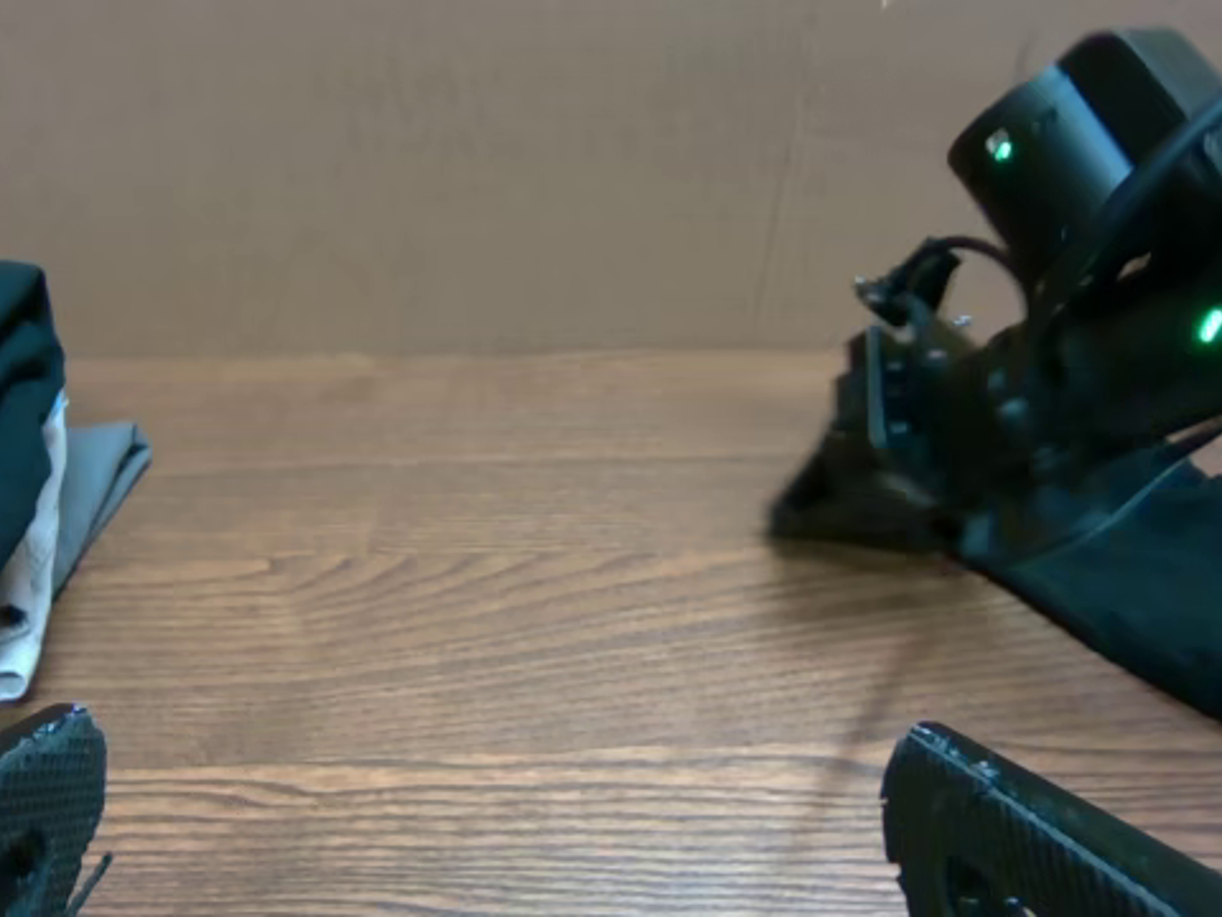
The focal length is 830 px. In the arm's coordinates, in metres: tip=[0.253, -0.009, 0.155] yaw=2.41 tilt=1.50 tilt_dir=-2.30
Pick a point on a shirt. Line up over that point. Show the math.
Shirt: pixel (1190, 574)
Where the gripper would land: below the image
Gap right in the image ≈ 0.321 m
Gap up in the image ≈ 0.240 m
Image right, in the arm's axes = (cos(yaw), sin(yaw)) = (cos(2.41), sin(2.41)) = (-0.744, 0.668)
Image up, in the arm's axes = (-sin(yaw), cos(yaw)) = (-0.668, -0.744)
Move = gap right × image right + gap up × image up = 0.321 × (-0.744, 0.668) + 0.240 × (-0.668, -0.744) = (-0.399, 0.036) m
New position = tip + move = (0.253, -0.009) + (-0.399, 0.036) = (-0.146, 0.027) m
Length of the move = √((-0.399)² + 0.036²) = 0.401 m
Already lined up (within 0.02 m)? 0.401 ≥ 0.02, so no
